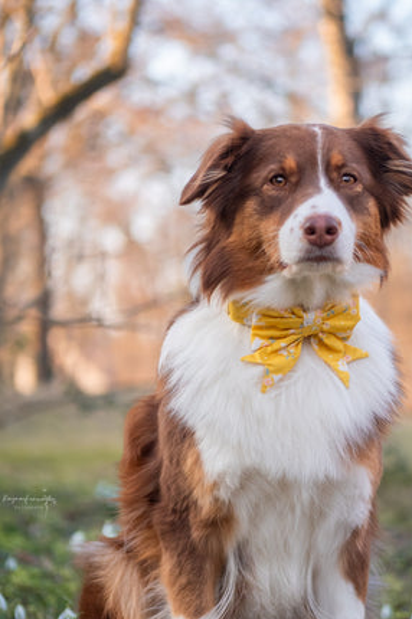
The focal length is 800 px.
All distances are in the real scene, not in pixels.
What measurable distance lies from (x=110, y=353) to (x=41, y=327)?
21811 mm

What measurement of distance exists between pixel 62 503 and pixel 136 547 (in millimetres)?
4500

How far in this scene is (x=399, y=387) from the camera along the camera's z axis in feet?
9.92

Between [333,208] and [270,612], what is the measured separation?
1.45 m

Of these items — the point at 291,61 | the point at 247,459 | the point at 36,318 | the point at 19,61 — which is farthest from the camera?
the point at 291,61

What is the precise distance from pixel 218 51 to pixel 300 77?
1191mm

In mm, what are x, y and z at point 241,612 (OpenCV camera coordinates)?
(128, 1100, 2865)

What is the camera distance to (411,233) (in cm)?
1087

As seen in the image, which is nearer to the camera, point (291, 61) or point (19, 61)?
point (19, 61)

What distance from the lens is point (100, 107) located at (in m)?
12.2

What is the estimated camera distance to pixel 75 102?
7.98 m

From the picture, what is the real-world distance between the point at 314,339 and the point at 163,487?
2.48 feet

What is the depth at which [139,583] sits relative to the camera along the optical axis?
3.01m

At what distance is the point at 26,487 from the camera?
7541 mm

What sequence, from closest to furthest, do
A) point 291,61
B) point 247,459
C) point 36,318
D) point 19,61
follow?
point 247,459
point 36,318
point 19,61
point 291,61

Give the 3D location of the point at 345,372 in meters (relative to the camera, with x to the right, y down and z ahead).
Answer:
(0.49, 0.22, 2.80)

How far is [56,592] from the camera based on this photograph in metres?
4.42

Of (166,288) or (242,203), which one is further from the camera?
(166,288)

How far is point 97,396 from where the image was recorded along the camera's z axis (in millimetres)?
6709

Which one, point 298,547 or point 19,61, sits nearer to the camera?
point 298,547

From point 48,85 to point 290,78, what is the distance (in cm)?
381

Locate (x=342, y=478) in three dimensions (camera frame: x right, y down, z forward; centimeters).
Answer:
(46, 57, 268)

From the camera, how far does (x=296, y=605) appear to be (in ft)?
9.19
